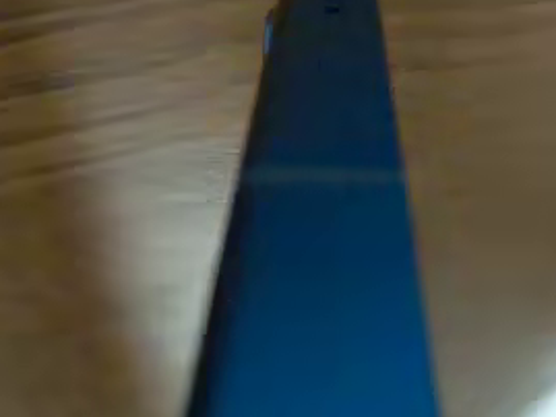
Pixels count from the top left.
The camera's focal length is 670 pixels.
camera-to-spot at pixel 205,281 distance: 148 mm.
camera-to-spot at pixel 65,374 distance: 137 mm.
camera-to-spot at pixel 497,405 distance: 238 mm.
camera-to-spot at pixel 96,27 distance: 117 mm.
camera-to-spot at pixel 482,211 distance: 194 mm.
